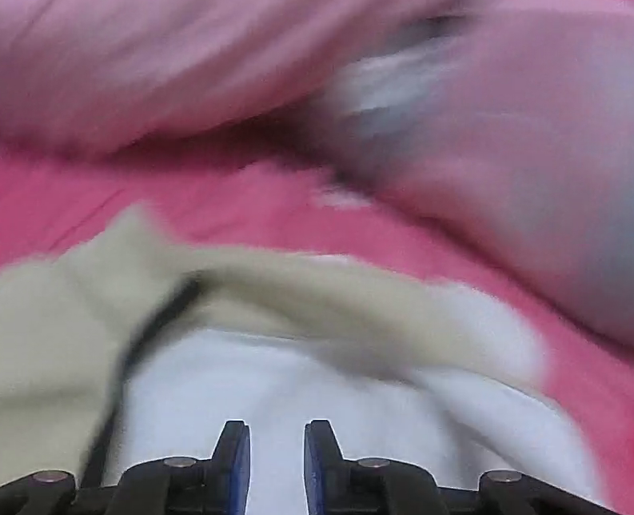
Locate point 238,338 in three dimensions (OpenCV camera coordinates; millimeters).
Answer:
(-47, 49, 356)

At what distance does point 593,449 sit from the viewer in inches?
13.08

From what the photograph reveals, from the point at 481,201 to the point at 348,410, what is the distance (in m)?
0.20

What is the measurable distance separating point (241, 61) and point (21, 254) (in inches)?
8.69

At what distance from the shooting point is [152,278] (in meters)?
0.35

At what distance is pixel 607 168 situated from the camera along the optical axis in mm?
381

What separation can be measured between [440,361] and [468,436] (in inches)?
1.67

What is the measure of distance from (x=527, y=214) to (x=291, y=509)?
276 mm

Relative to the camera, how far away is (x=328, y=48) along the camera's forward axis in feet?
1.48

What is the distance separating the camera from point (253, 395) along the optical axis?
326 mm

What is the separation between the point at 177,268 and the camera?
0.35m

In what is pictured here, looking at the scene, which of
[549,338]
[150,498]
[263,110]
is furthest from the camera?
[263,110]

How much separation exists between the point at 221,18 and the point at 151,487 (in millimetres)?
415

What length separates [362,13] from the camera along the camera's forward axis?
440mm

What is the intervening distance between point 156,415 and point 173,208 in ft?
0.65

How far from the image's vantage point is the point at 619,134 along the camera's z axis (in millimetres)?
378

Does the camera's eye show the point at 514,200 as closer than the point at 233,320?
No

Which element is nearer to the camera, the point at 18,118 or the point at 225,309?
the point at 225,309

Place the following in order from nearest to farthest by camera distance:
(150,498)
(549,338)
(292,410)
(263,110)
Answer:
1. (150,498)
2. (292,410)
3. (549,338)
4. (263,110)

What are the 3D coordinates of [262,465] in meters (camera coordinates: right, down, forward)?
(-0.026, 0.103, 0.285)

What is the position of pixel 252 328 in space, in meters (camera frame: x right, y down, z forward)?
(-0.039, 0.042, 0.356)

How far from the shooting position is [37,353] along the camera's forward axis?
0.29 meters

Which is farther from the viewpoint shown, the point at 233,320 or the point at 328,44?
the point at 328,44
